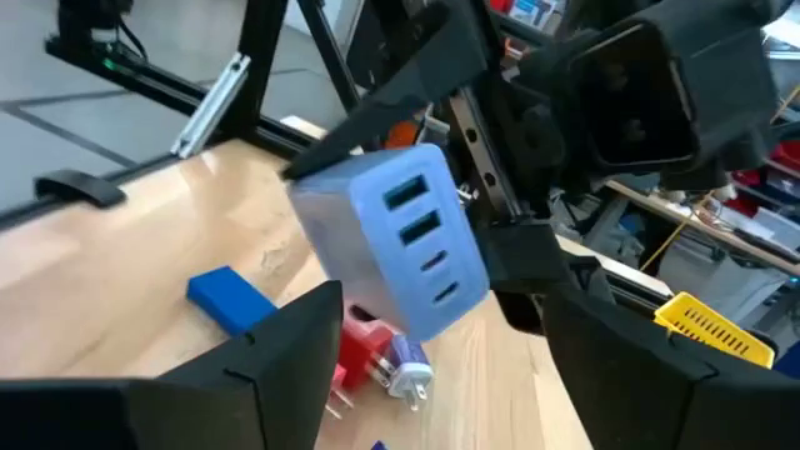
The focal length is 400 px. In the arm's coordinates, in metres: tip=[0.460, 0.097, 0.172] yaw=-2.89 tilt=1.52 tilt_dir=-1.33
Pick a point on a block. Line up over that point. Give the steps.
Block: pixel (394, 244)
Where the gripper would land: (441, 295)
Error right in the image ≈ -0.018 m
Error up in the image ≈ -0.007 m, after correcting for the viewing angle (in raw pixels, the point is above the landing spot)
Image right, in the arm's axes = (cos(yaw), sin(yaw)) = (cos(-2.89), sin(-2.89)) = (-0.969, -0.249)
Image up, in the arm's axes = (-sin(yaw), cos(yaw)) = (0.249, -0.969)
Move = error right × image right + error up × image up = -0.018 × (-0.969, -0.249) + (-0.007) × (0.249, -0.969) = (0.016, 0.011) m
Goal = tip + move = (0.460, 0.097) + (0.016, 0.011) = (0.476, 0.108) m
Length of the move = √(0.016² + 0.011²) = 0.019 m
Already lined up (within 0.02 m)? 0.019 < 0.02, so yes
